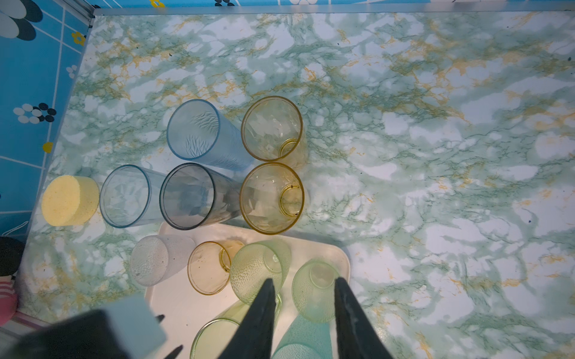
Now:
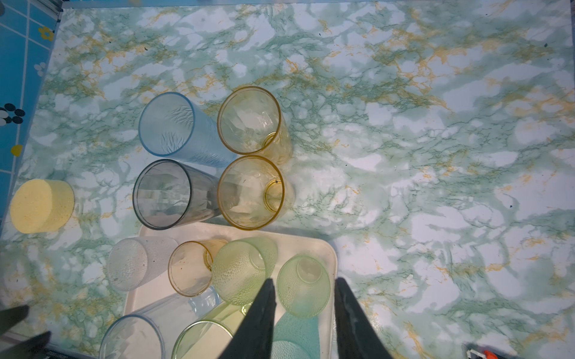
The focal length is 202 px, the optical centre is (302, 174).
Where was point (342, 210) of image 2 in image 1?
[356, 217]
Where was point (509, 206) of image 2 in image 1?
[528, 221]
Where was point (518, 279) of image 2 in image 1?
[536, 296]
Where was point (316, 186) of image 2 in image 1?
[330, 192]
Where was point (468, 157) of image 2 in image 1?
[485, 169]
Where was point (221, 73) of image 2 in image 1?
[241, 79]
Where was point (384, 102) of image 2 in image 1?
[400, 112]
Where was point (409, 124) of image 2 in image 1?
[426, 135]
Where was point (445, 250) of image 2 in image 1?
[459, 263]
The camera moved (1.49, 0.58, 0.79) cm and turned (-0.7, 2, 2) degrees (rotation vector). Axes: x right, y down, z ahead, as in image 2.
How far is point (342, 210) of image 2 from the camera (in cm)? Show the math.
Match in image 1: (356, 217)
Lens distortion: small
Corrected for the turn = (356, 217) rotated by (0.7, -2, -2) degrees = (350, 212)
Shift in x = 350 - 342 = 8 px, too small to triangulate
Depth by eye ~ 35.4 cm
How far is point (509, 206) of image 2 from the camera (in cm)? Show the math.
Match in image 1: (528, 221)
Lens distortion: small
Corrected for the turn = (528, 221) rotated by (0.7, -2, -2) degrees = (514, 209)
Shift in x = 514 - 509 = 5 px, too small to triangulate
Depth by eye ~ 32.0 cm
